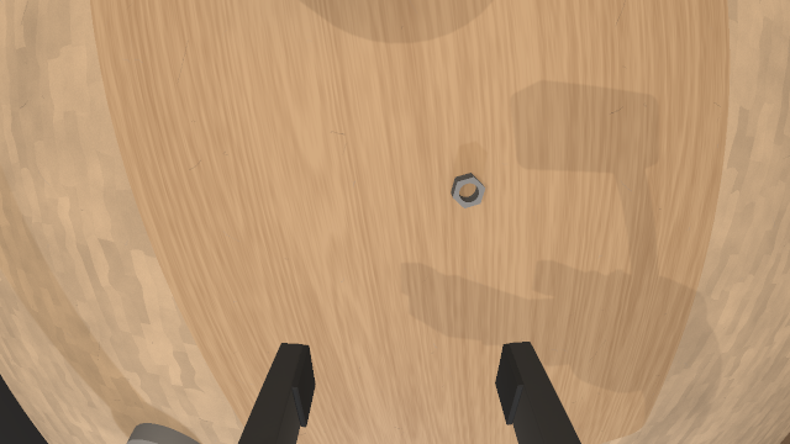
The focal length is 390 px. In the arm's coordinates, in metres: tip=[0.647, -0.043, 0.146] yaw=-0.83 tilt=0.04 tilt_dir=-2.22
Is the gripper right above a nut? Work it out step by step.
Nut: at (470, 199)
Going straight down, the gripper lands at: (400, 240)
Offset right in the image ~ 0.031 m
Offset up in the image ~ 0.022 m
Image right, in the arm's axes = (cos(yaw), sin(yaw)) = (cos(-0.83), sin(-0.83)) = (0.675, -0.738)
Image up, in the arm's axes = (-sin(yaw), cos(yaw)) = (0.738, 0.675)
Move = offset right * image right + offset up * image up = 0.031 * (0.675, -0.738) + 0.022 * (0.738, 0.675) = (0.037, -0.008) m
Target = tip + move = (0.647, -0.043) + (0.037, -0.008) = (0.684, -0.051) m
Distance to move = sqrt(0.037**2 + (-0.008)**2) = 0.038 m
Lined up (within 0.02 m)? 0.038 >= 0.02, so no
